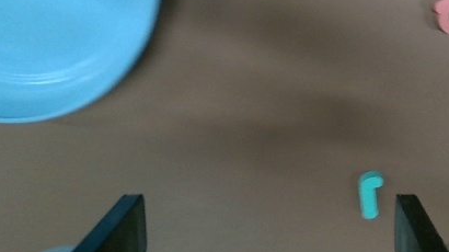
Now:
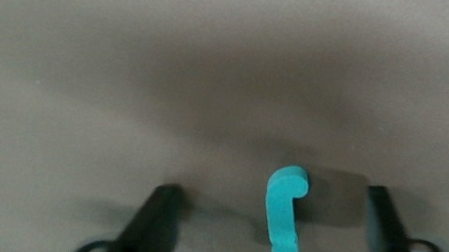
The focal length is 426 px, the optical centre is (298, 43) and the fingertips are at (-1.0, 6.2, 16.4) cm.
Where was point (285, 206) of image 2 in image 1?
[370, 191]
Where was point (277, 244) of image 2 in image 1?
[365, 210]
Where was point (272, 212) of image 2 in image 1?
[362, 194]
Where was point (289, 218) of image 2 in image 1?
[372, 197]
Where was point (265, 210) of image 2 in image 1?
[359, 193]
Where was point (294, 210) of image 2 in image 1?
[375, 193]
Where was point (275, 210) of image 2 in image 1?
[364, 194]
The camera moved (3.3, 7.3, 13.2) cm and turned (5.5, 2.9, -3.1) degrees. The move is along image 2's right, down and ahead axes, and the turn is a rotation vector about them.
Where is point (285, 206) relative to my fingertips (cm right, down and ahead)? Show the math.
Same point in image 1: (370, 191)
Lens distortion: small
With the camera's turn undone = (370, 191) rotated by (-5.5, -2.9, 3.1) degrees = (341, 241)
Disparity in x = 341 - 285 = 56 px
Pixels from centre = 341 - 298 = 43 px
Depth = (focal length * move right - pixels from centre * move ahead) / disparity = (426 * 3.3 - 43 * 13.2) / 56 = (1405.8 - 567.6) / 56 = 838.2 / 56 = 15.0 cm
Right of the camera = (x - centre x) * depth / focal length = (285 - 298) * 15.0 / 426 = -0.5 cm
Down from the camera = (y - centre y) * depth / focal length = (206 - 43) * 15.0 / 426 = 5.7 cm
Offset = (right, down, depth) - fingertips = (-0.5, 5.7, 15.0) - (-1.0, 6.2, 16.4) = (0.5, -0.5, -1.4) cm
Would the fingertips close on that exact spot? yes
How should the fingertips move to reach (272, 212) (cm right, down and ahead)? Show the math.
Same point in image 1: (362, 194)
Lens distortion: small
With the camera's turn undone = (362, 194) rotated by (-5.5, -2.9, 3.1) degrees = (333, 244)
Disparity in x = 333 - 272 = 61 px
Pixels from centre = 333 - 298 = 35 px
Depth = (focal length * move right - pixels from centre * move ahead) / disparity = (426 * 3.3 - 35 * 13.2) / 61 = (1405.8 - 462) / 61 = 943.8 / 61 = 15.5 cm
Right of the camera = (x - centre x) * depth / focal length = (272 - 298) * 15.5 / 426 = -0.9 cm
Down from the camera = (y - centre y) * depth / focal length = (212 - 43) * 15.5 / 426 = 6.1 cm
Offset = (right, down, depth) - fingertips = (-0.9, 6.1, 15.5) - (-1.0, 6.2, 16.4) = (0.1, -0.1, -0.9) cm
Would the fingertips close on that exact spot? yes
